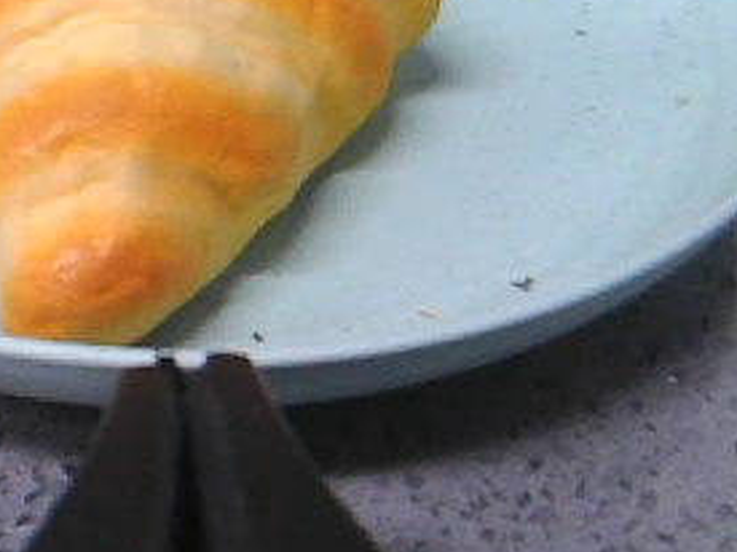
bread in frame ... YES
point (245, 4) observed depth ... 0.176 metres
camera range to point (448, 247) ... 0.194 metres
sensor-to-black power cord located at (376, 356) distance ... not found
